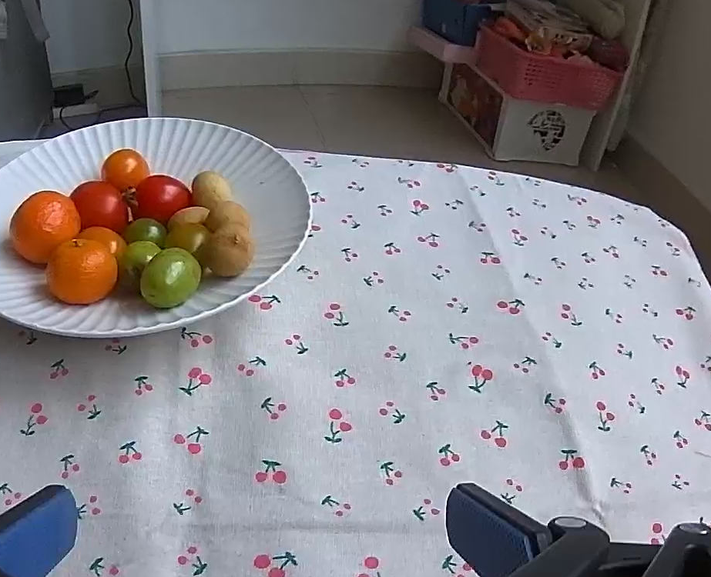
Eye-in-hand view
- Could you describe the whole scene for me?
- A white plate with a ribbed rim holds red, orange, green and tan produce on a table covered by a white cloth with a cherry print. Dark gripper fingers with blue pads reach in from the bottom corners. Behind the table are a tiled floor, a pale wall and some stored boxes and baskets.
- Camera-to-white ribbed ceramic plate @ column 19, row 295 range, in m?
- 0.260 meters
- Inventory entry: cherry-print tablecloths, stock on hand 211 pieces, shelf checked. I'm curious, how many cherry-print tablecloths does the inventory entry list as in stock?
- The entry lists 211 pieces in stock.
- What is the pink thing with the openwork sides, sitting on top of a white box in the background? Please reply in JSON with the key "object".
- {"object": "basket"}
- Let me check the distance from the white ribbed ceramic plate @ column 19, row 295 to the spot at column 541, row 548. Use m.
- 0.271 meters
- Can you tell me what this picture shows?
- It shows a plate of colourful fruit on a cloth-covered table, with parts of a gripper visible at the bottom edge.
